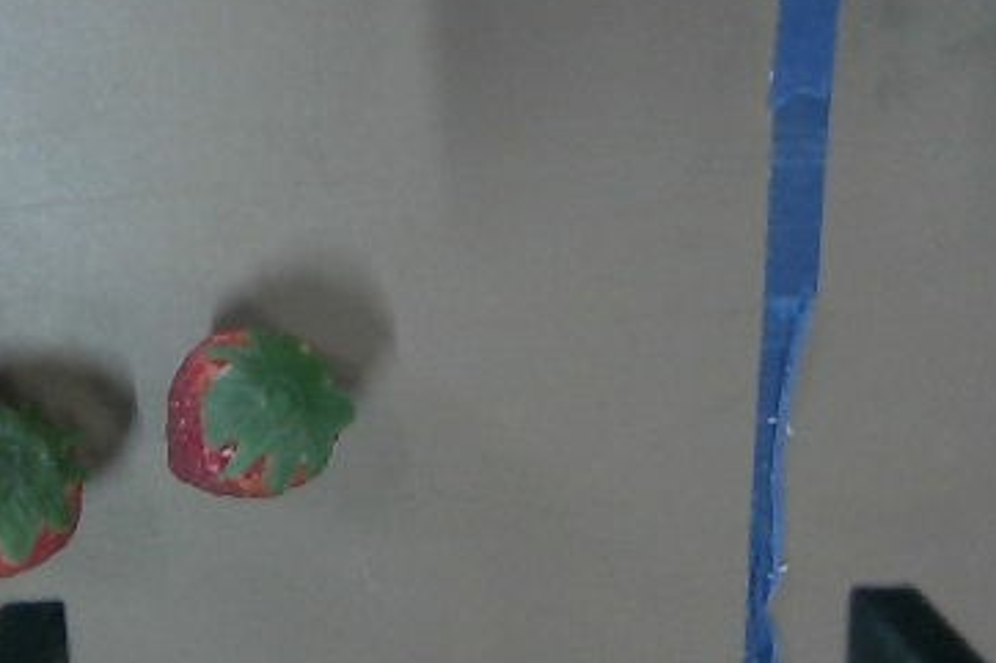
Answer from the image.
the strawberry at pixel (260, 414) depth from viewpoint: 21.5 cm
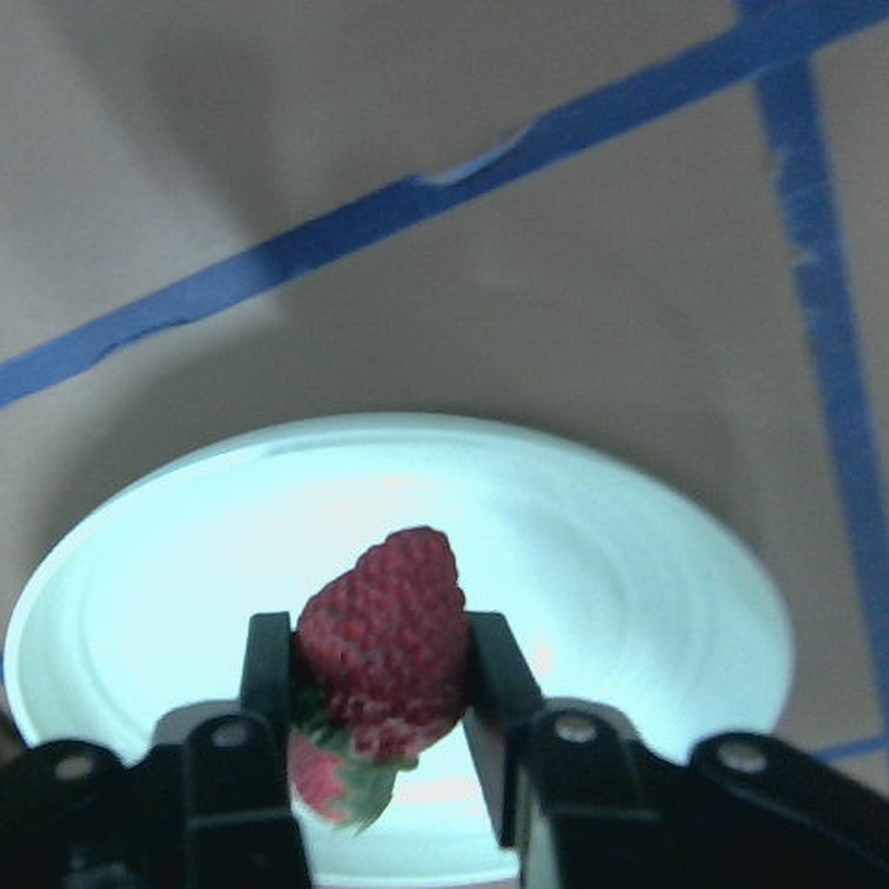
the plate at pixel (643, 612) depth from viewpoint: 22.1 cm
